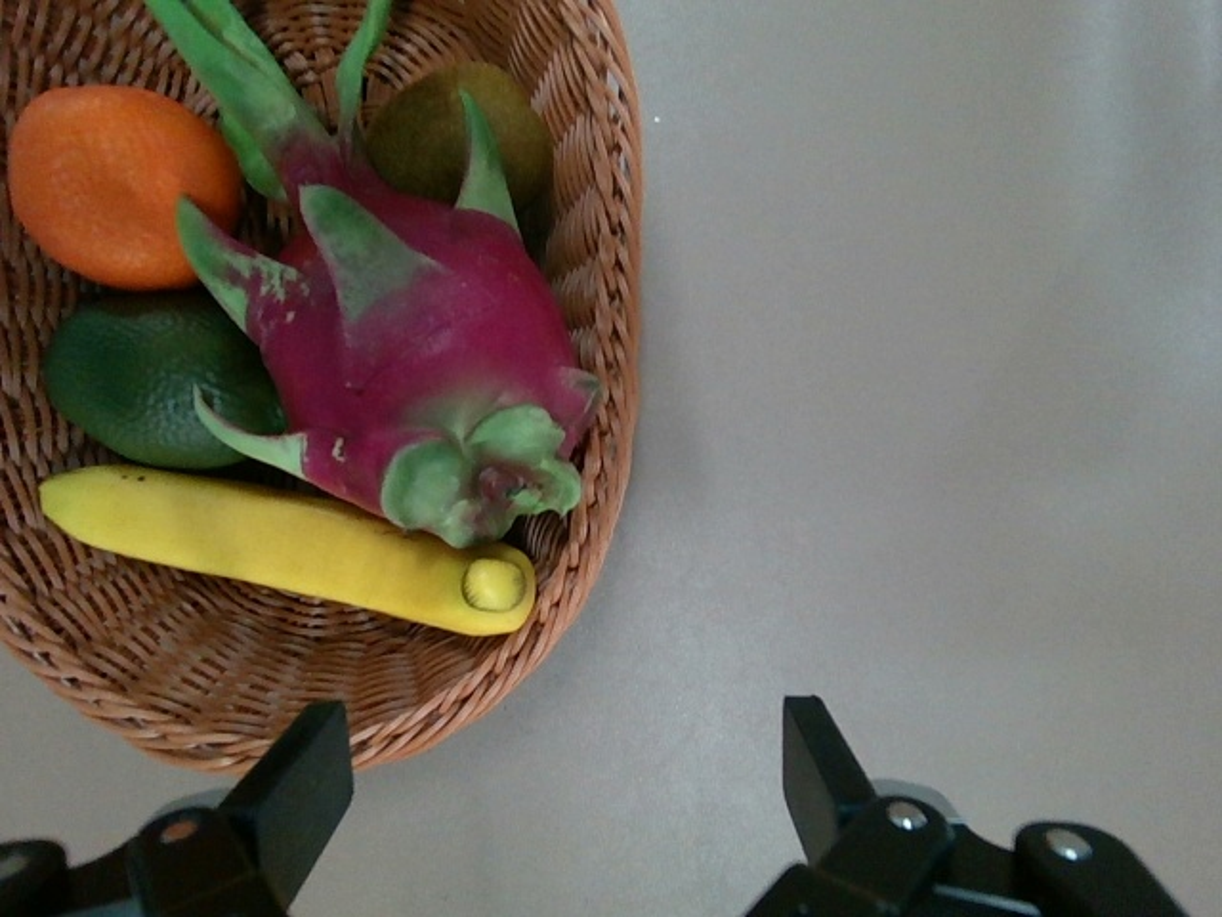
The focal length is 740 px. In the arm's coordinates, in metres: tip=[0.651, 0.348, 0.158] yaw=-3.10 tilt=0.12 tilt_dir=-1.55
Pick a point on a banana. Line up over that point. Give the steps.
Banana: pixel (287, 545)
Where the gripper would land: (587, 599)
Gap right in the image ~ -0.106 m
Gap up in the image ~ 0.032 m
Image right, in the arm's axes = (cos(yaw), sin(yaw)) = (cos(-3.10), sin(-3.10)) = (-0.999, -0.042)
Image up, in the arm's axes = (-sin(yaw), cos(yaw)) = (0.042, -0.999)
Move = gap right * image right + gap up * image up = -0.106 * (-0.999, -0.042) + 0.032 * (0.042, -0.999) = (0.107, -0.028) m
Target = tip + move = (0.651, 0.348) + (0.107, -0.028) = (0.758, 0.320) m
Length of the move = sqrt(0.107**2 + (-0.028)**2) = 0.111 m
Lined up already (within 0.02 m)? 0.111 >= 0.02, so no
